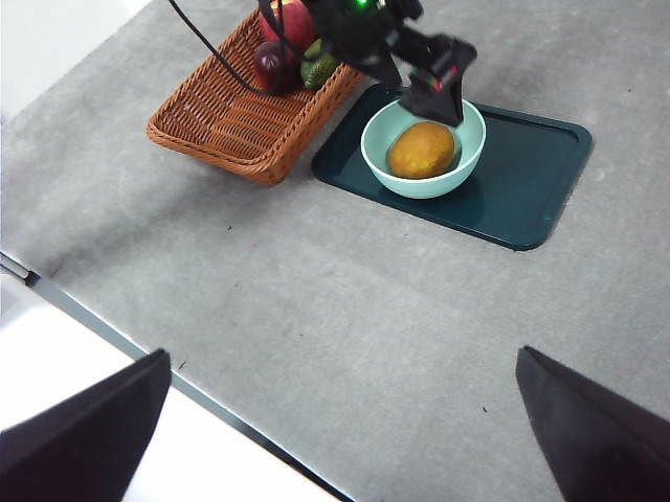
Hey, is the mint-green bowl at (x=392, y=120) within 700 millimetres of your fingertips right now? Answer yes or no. yes
